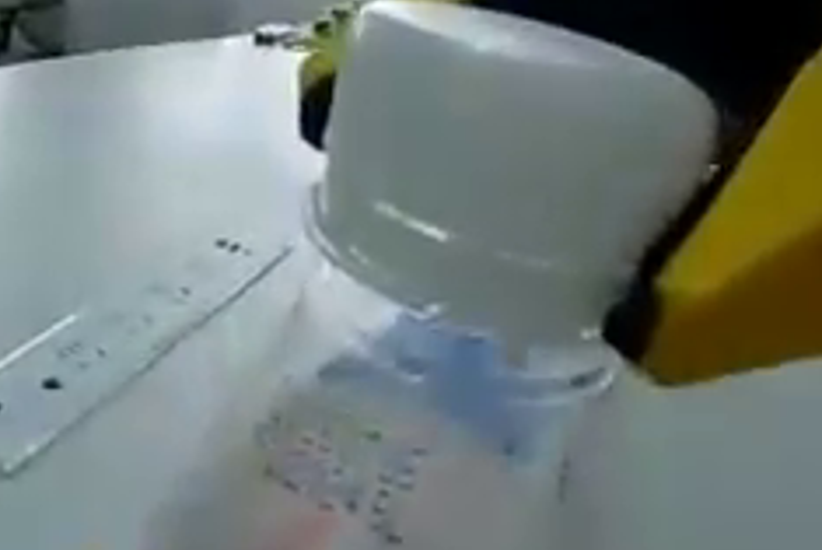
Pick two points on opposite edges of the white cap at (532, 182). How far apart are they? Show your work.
True size ≈ 3.5 cm
Endpoints: (335, 119), (661, 224)
Apparent size = √((661 − 335)² + (224 − 119)²) = 342 px
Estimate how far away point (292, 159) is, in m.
0.722
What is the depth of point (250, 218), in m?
0.549
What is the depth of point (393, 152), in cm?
7.0
